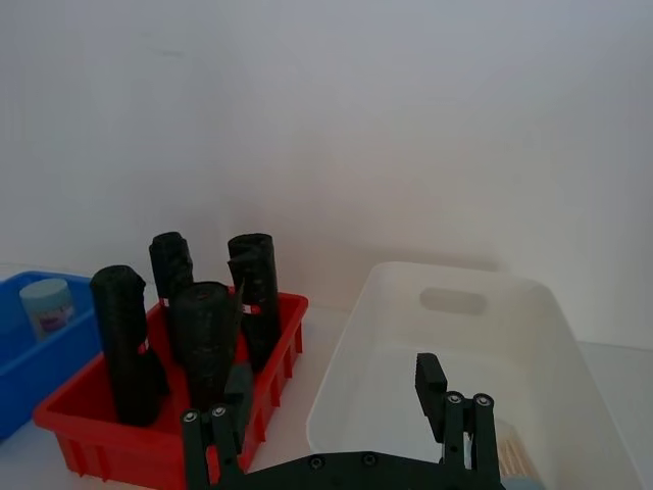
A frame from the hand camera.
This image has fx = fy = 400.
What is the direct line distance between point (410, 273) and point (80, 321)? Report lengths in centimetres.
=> 38.5 centimetres
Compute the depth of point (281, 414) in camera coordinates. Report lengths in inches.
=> 16.4 inches
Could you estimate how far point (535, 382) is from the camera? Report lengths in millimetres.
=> 417 millimetres
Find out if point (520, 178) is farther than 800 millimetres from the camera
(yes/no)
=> no
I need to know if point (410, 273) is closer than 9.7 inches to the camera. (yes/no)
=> no
